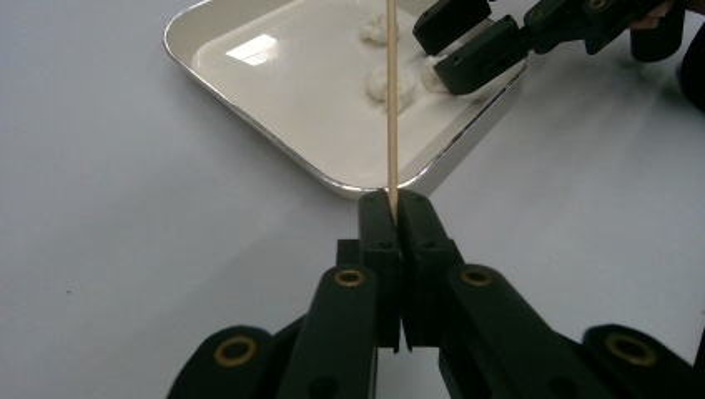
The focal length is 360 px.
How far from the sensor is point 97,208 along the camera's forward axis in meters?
0.143

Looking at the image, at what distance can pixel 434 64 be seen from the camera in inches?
7.78

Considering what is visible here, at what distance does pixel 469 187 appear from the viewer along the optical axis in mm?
169

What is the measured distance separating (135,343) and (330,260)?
0.072 meters

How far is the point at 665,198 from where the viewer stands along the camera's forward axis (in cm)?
17.6

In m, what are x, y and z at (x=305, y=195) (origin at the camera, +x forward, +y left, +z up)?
(0.156, 0.021, 0.002)

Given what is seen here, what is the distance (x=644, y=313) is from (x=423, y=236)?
12.7cm

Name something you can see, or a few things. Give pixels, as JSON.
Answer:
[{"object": "thin wooden skewer", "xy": [391, 100]}, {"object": "tray", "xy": [256, 117]}]

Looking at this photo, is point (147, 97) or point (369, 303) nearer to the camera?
point (369, 303)

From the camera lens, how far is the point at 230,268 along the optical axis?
136 mm

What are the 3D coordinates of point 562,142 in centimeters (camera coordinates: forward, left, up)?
(19.0, -11.1, 3.1)

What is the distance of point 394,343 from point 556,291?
10.1 cm

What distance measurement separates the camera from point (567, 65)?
0.226 metres

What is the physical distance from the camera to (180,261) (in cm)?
13.5

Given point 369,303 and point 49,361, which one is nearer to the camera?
point 369,303

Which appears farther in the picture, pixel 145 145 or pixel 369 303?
pixel 145 145

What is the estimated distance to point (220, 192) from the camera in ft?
0.502
